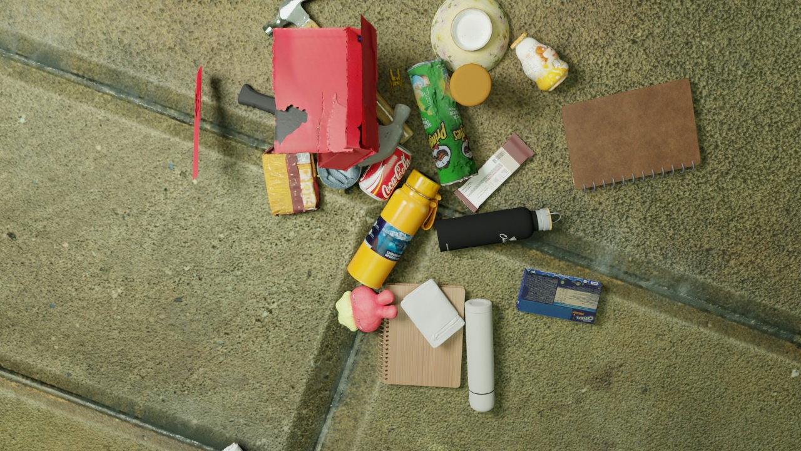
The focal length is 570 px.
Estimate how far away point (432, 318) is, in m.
1.103
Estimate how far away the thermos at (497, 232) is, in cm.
107.9
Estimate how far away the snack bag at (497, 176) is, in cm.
108.4
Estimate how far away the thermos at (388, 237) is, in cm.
109.4
